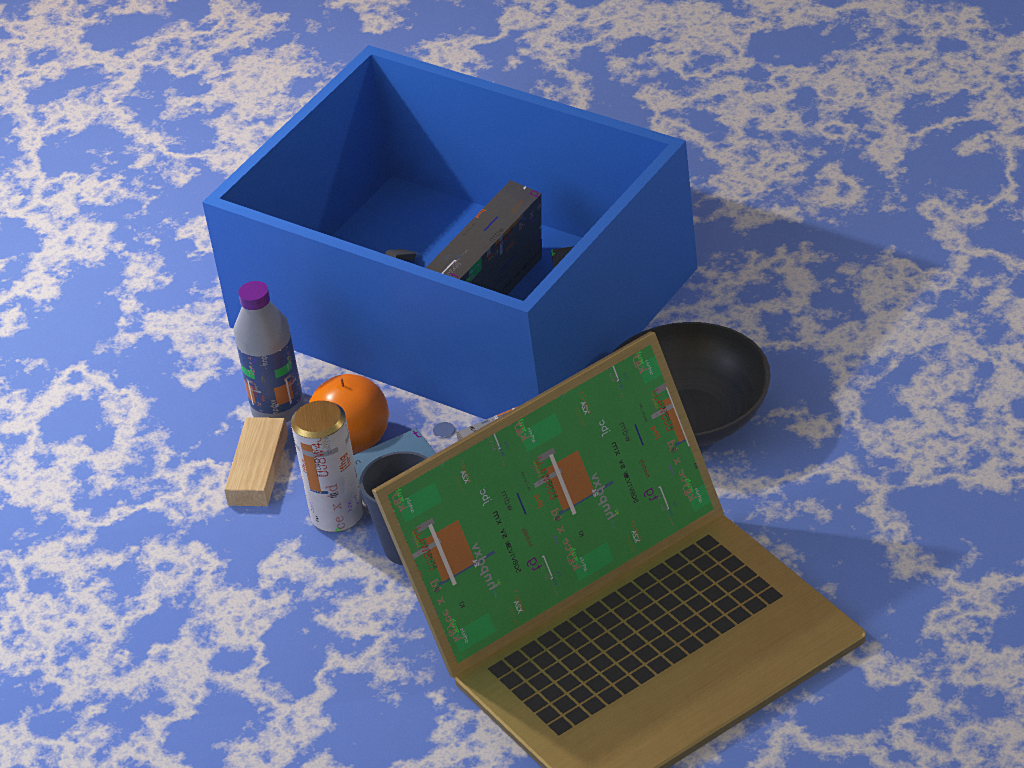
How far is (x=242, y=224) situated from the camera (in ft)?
10.860

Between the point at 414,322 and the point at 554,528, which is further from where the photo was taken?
the point at 414,322

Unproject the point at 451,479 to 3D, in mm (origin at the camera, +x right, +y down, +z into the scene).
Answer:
(-56, 88, 2979)

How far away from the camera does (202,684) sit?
304.8 centimetres

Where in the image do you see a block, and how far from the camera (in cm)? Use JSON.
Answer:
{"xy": [256, 462], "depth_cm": 323.9}

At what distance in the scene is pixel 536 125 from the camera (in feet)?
11.186

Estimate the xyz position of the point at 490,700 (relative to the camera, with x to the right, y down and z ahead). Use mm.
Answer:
(-20, 291, 2976)

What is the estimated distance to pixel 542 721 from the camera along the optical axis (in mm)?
2950

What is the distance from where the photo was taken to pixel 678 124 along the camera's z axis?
11.867 feet

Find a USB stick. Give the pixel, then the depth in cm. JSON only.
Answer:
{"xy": [403, 254], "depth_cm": 345.4}

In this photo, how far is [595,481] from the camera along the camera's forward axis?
120.19 inches

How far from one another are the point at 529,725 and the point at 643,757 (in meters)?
0.114

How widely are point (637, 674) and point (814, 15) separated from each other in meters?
1.058

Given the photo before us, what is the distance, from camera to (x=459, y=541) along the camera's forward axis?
2990 mm

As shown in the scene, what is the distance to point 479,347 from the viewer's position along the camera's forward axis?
3215 mm

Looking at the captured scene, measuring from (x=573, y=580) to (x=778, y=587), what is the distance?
0.193 m

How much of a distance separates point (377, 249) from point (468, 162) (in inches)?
5.37

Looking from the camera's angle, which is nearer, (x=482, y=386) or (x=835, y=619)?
(x=835, y=619)
